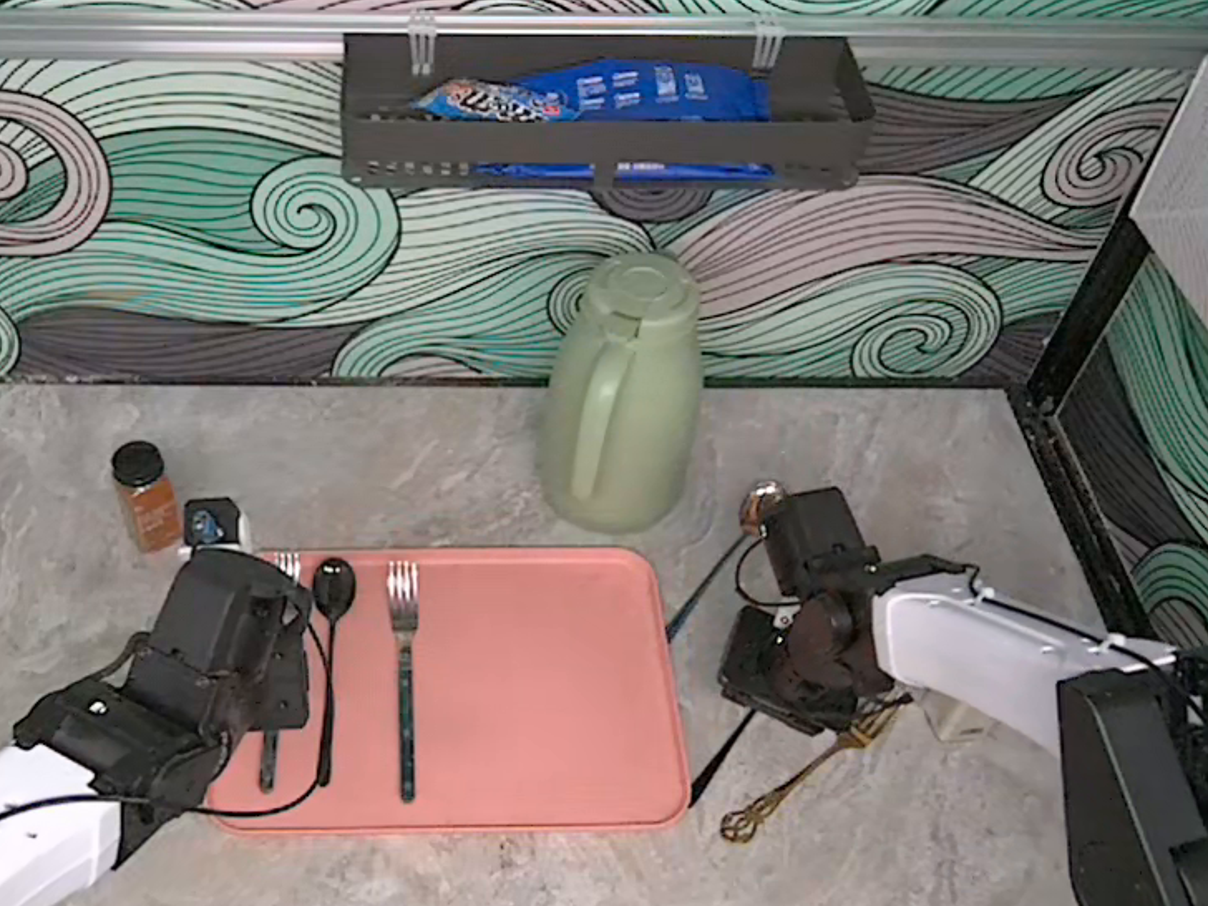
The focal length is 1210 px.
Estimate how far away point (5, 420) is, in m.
1.210
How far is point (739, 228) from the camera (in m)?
1.150
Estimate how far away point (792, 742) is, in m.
0.979
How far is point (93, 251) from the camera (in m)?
1.154
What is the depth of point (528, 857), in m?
0.915
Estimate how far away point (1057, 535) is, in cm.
112.7
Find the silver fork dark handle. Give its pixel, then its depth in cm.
(404, 578), 105.8 cm
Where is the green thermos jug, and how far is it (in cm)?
(623, 387), 94.9 cm
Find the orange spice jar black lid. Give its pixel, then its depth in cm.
(138, 463), 104.0 cm
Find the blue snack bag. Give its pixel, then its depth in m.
(594, 90), 0.945 m
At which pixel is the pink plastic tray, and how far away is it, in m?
(515, 691), 0.994 m
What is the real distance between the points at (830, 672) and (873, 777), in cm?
20.9
